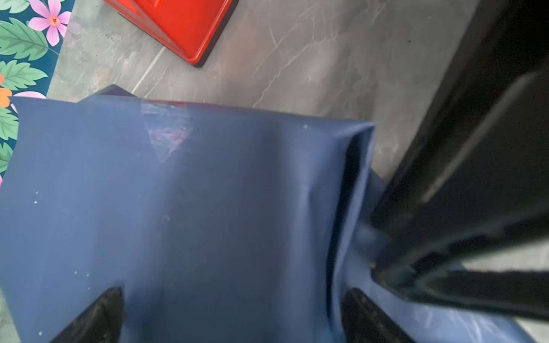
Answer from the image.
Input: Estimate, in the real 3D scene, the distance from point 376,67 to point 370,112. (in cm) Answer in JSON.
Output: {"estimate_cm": 2.3}
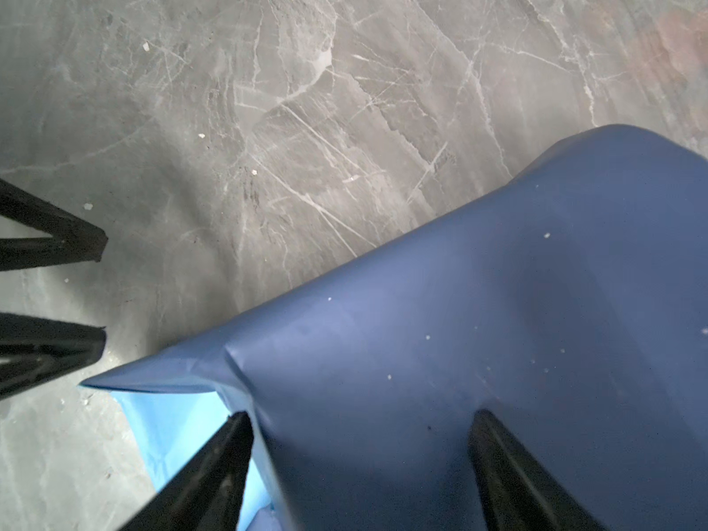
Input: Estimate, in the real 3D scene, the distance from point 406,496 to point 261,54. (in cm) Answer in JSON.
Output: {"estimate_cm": 23.9}
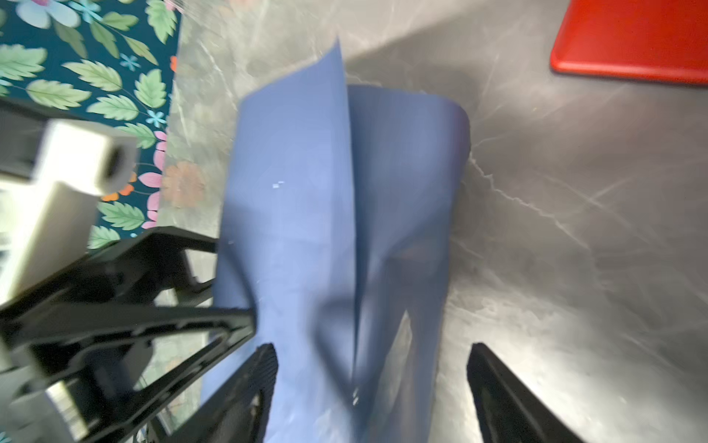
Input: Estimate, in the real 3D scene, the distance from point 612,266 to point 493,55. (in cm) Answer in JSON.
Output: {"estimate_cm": 12.0}
